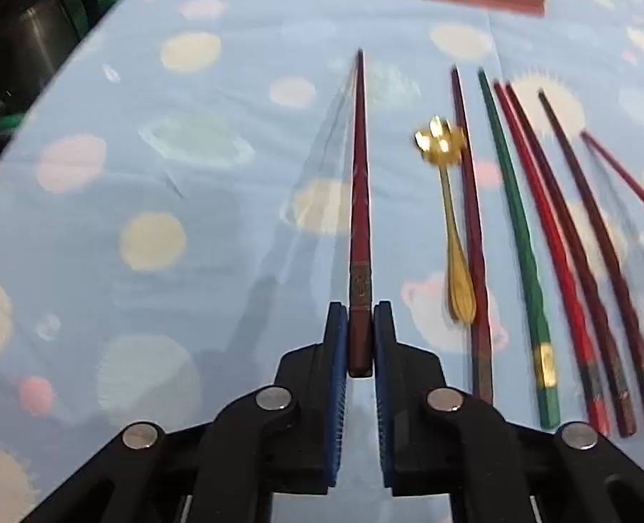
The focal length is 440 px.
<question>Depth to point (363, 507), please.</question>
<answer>15.3 cm</answer>
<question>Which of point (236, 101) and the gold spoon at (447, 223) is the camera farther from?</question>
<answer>Point (236, 101)</answer>
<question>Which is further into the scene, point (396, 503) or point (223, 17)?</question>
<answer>Point (223, 17)</answer>
